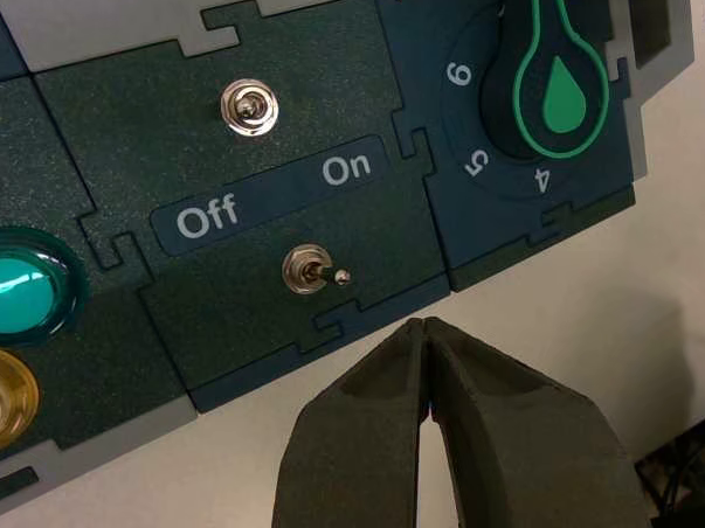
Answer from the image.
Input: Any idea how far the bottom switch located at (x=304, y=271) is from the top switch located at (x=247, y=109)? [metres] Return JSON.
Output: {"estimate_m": 0.053}
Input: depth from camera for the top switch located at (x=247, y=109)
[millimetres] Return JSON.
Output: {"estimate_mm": 150}
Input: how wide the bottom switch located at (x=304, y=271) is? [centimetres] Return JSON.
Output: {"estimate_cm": 1.7}
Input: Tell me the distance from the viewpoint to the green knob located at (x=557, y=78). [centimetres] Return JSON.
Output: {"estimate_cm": 17.0}
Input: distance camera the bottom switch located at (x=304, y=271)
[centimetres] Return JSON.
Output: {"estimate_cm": 16.6}
